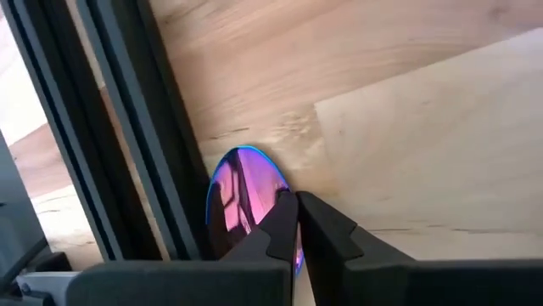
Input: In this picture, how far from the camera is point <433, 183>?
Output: About 8 centimetres.
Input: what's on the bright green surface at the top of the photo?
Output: the surface isn't green, it's light brown with a wood grain.
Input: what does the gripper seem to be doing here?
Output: picking up or placing a shiny spoon
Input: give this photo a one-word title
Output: grasp
